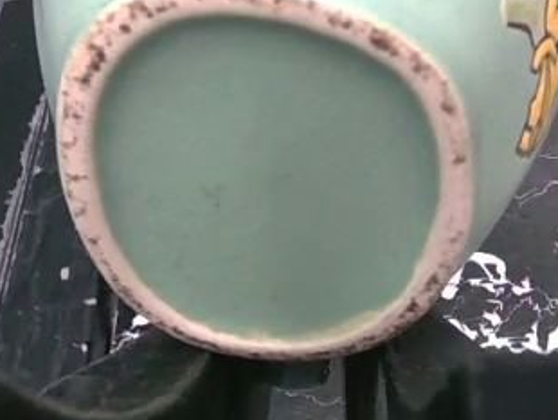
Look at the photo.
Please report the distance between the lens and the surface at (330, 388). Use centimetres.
35.1 cm.
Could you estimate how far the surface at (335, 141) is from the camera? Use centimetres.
The depth is 6.9 cm.
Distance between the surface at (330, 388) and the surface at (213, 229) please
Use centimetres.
Close to 29.0 cm.
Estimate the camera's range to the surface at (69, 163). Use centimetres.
Close to 7.3 cm.
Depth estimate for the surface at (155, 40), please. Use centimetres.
Maybe 6.4 cm.
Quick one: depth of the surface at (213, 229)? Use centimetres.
Approximately 7.6 cm.
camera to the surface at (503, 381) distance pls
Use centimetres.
Looks like 3.3 cm.
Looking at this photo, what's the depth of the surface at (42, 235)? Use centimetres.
The depth is 45.3 cm.
